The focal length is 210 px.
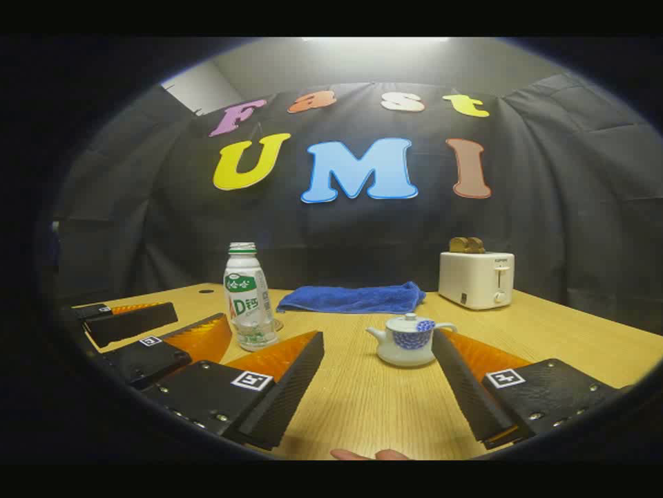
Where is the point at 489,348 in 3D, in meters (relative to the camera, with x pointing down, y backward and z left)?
(0.067, -0.083, -0.093)

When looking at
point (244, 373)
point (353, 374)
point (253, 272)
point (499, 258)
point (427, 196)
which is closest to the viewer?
point (244, 373)

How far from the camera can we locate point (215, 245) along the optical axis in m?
0.74

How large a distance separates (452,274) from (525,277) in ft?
1.38

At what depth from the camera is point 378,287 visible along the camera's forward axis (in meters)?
0.65

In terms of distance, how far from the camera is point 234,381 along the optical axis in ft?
0.21

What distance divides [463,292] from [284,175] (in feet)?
2.30

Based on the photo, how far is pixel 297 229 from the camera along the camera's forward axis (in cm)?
69.0

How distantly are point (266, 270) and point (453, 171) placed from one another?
2.563ft

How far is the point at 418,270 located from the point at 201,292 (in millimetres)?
764

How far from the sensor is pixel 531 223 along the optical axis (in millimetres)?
525

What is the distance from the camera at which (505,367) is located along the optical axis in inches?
2.27

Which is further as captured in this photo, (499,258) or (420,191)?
(420,191)

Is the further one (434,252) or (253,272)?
(434,252)

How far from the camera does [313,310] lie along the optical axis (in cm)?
48.1

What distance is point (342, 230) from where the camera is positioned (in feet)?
2.19

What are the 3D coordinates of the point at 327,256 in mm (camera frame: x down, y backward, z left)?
(29, -679, 13)

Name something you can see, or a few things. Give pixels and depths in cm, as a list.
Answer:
- bare wooden desk (369, 400): 15.6 cm
- folded blue towel (351, 297): 51.2 cm
- white toaster (476, 279): 39.6 cm
